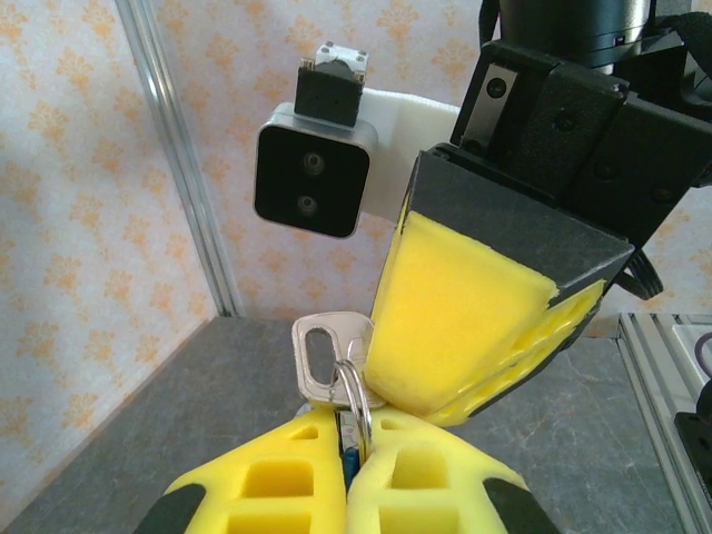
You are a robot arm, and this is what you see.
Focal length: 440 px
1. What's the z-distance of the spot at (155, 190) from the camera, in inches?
It's roughly 29.7 in from the lens.
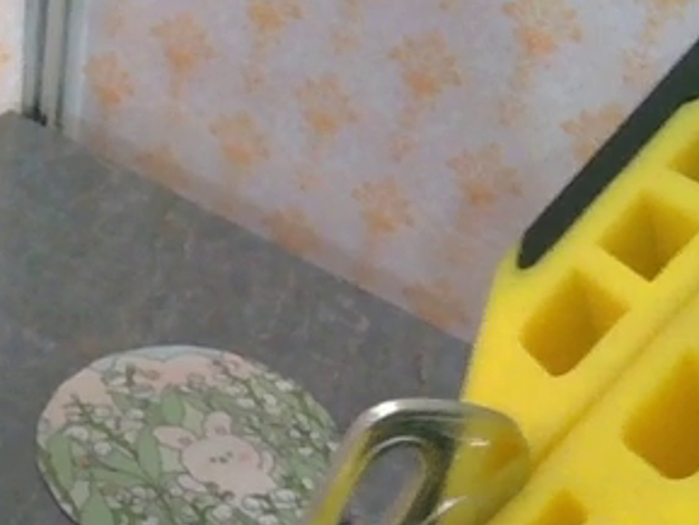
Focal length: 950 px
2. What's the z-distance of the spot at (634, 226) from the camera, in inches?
It's roughly 4.1 in from the lens.
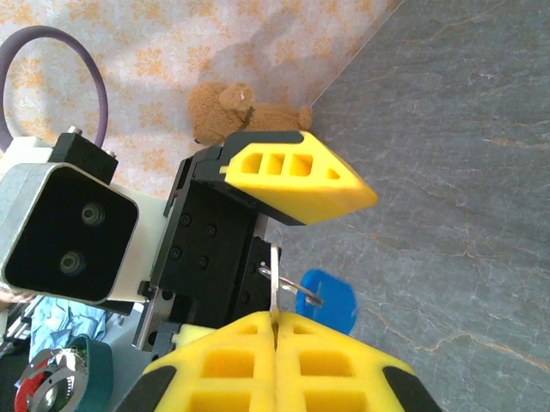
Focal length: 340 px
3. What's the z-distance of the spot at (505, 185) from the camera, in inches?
It's roughly 16.3 in from the lens.
